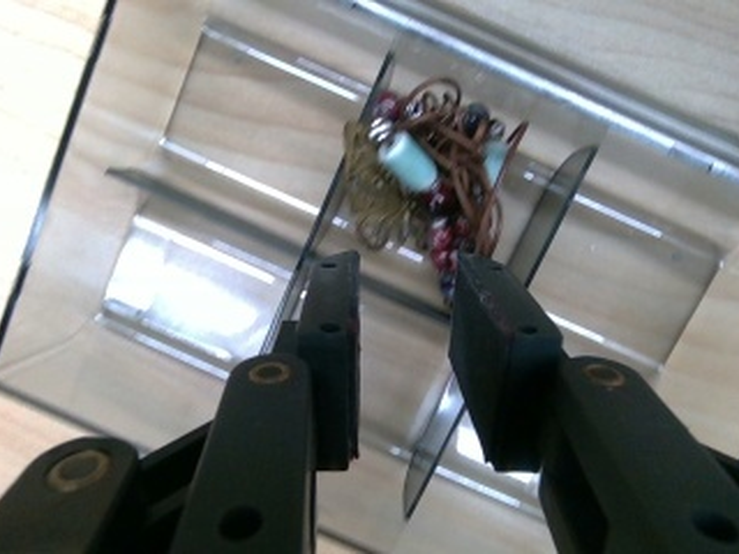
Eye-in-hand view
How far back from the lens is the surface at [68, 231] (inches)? approx. 6.6 inches
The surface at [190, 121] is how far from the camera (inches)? approx. 6.3 inches
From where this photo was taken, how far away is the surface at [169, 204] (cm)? approx. 16.4 centimetres
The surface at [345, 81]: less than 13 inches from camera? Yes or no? yes
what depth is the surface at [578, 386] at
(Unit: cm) approx. 6.9 centimetres
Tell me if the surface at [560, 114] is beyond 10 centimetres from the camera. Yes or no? yes
